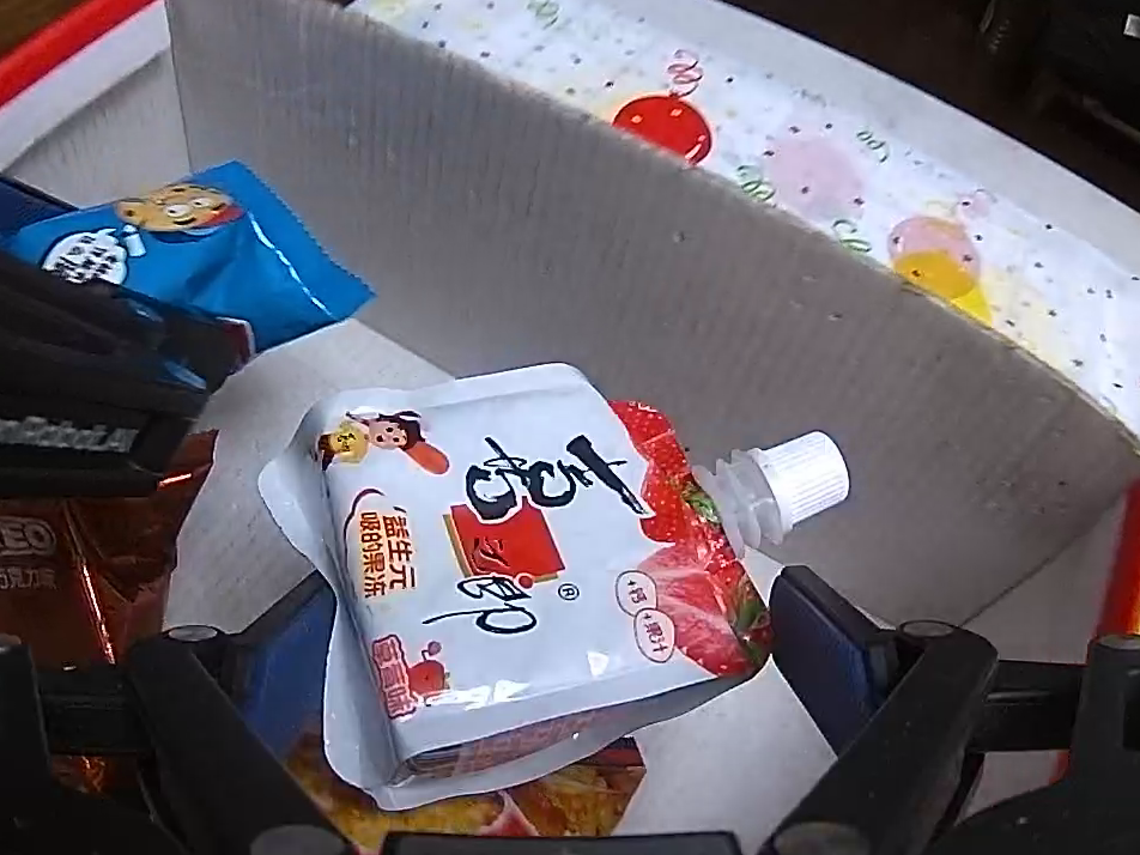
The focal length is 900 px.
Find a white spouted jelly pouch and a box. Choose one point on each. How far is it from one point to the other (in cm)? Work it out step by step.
White spouted jelly pouch: at (526, 557), depth ≈ 13.2 cm
Box: at (513, 232), depth ≈ 21.6 cm
Difference across the image ≈ 6.1 cm
Depth difference = 21.6 − 13.2 = 8.4 cm
Distance = √(difference across the image² + depth difference²) = √(6.1² + 8.4²) = 10.4 cm
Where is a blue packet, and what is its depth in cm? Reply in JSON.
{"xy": [213, 243], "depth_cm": 17.2}
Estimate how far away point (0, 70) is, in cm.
17.7
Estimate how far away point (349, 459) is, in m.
0.137
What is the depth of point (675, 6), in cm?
41.0
